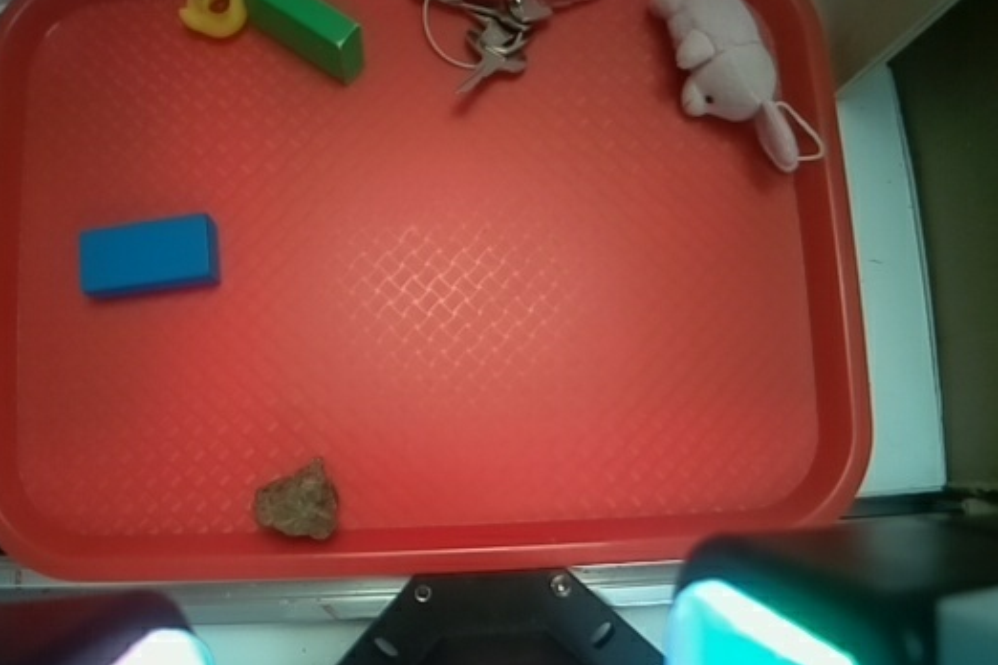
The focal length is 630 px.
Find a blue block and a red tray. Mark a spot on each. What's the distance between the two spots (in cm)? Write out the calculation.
Blue block: at (151, 255), depth ≈ 28.9 cm
Red tray: at (440, 511), depth ≈ 28.8 cm
Gap across the image ≈ 17.9 cm
Depth gap = 28.9 - 28.8 = 0.1 cm
Total distance = √(gap across the image² + depth gap²) = √(17.9² + 0.1²) = 17.9 cm
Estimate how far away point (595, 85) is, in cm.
30.6
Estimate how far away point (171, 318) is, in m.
0.295
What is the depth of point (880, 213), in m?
0.308
